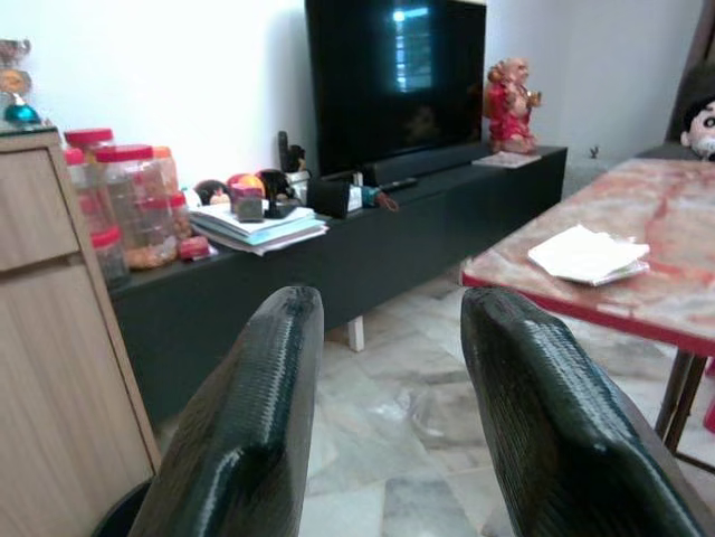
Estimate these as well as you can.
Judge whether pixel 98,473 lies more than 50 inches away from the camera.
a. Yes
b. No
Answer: b
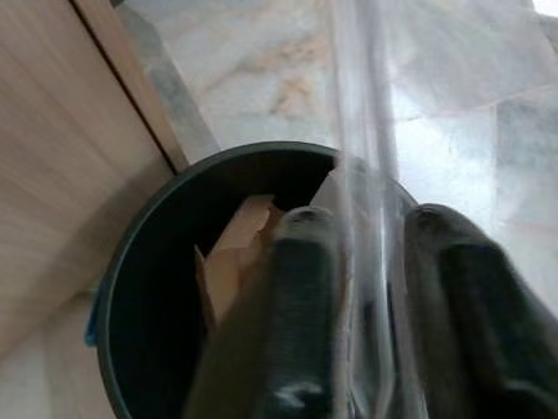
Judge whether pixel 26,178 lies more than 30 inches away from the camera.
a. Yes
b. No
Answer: b
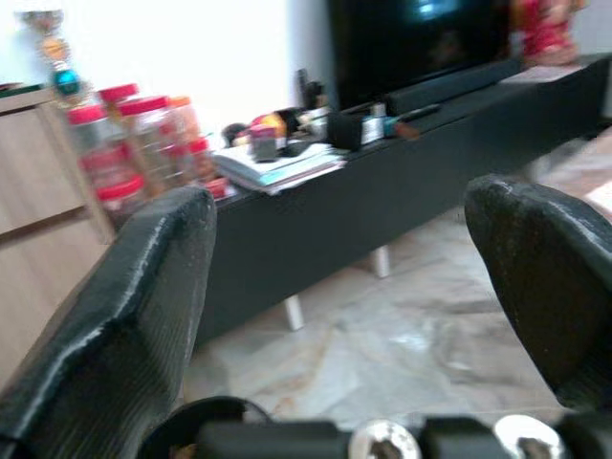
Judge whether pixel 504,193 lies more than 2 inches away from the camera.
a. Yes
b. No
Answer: a
